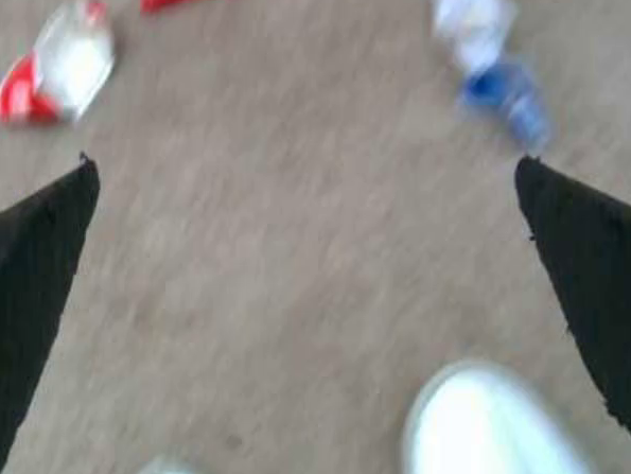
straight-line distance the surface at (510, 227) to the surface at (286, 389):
0.22 meters
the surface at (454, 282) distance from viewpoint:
0.44 meters
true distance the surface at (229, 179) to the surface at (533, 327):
0.30 meters
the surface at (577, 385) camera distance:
0.39 meters
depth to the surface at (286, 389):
0.42 meters
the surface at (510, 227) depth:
0.46 meters
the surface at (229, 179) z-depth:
0.53 meters
